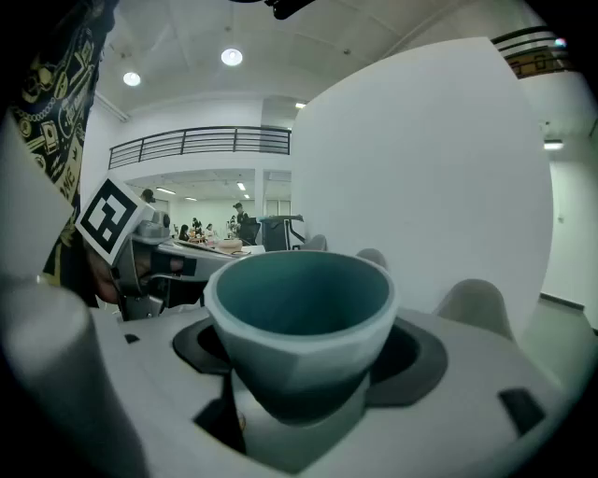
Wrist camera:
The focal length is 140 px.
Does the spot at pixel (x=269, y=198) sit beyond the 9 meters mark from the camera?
No.
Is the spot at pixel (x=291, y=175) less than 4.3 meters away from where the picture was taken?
Yes.
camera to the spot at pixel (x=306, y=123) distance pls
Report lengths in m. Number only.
2.3
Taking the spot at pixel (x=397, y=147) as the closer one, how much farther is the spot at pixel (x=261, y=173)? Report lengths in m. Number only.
2.7
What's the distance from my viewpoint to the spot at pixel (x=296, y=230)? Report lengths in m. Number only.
2.2
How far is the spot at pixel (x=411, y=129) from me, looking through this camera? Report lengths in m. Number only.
0.6
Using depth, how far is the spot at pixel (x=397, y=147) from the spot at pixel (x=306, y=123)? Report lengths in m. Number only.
2.4
